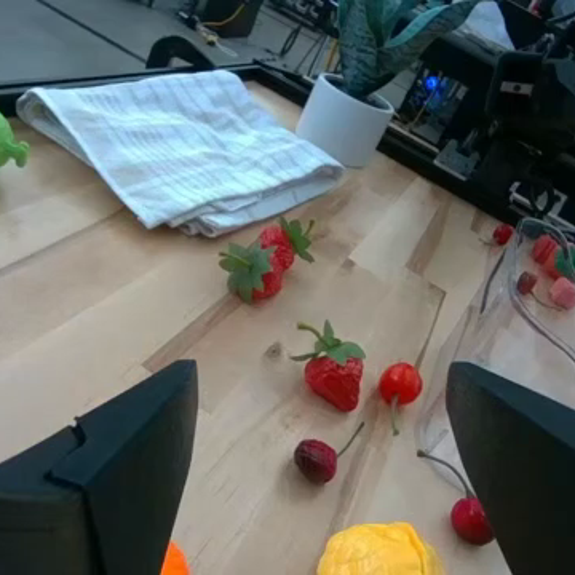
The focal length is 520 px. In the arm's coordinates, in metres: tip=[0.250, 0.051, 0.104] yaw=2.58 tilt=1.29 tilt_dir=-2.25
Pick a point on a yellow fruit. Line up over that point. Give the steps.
Yellow fruit: at (374, 550)
Going straight down, the gripper lands: below the image
Gap right in the image ≈ 0.063 m
Gap up in the image ≈ 0.020 m
Image right, in the arm's axes = (cos(yaw), sin(yaw)) = (cos(2.58), sin(2.58)) = (-0.846, 0.533)
Image up, in the arm's axes = (-sin(yaw), cos(yaw)) = (-0.533, -0.846)
Move = gap right * image right + gap up * image up = 0.063 * (-0.846, 0.533) + 0.020 * (-0.533, -0.846) = (-0.064, 0.017) m
Target = tip + move = (0.250, 0.051) + (-0.064, 0.017) = (0.186, 0.068) m
Distance to move = sqrt((-0.064)^2 + 0.017^2) = 0.066 m
Lined up before moving (within 0.02 m)? 0.066 >= 0.02, so no
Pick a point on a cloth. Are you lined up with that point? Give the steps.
Cloth: at (200, 160)
Going straight down, the gripper lands: below the image
Gap right in the image ≈ -0.037 m
Gap up in the image ≈ 0.327 m
Image right, in the arm's axes = (cos(yaw), sin(yaw)) = (cos(2.58), sin(2.58)) = (-0.846, 0.533)
Image up, in the arm's axes = (-sin(yaw), cos(yaw)) = (-0.533, -0.846)
Move = gap right * image right + gap up * image up = -0.037 * (-0.846, 0.533) + 0.327 * (-0.533, -0.846) = (-0.143, -0.296) m
Target = tip + move = (0.250, 0.051) + (-0.143, -0.296) = (0.107, -0.245) m
Distance to move = sqrt((-0.143)^2 + (-0.296)^2) = 0.329 m
Lined up (within 0.02 m)? 0.329 >= 0.02, so no
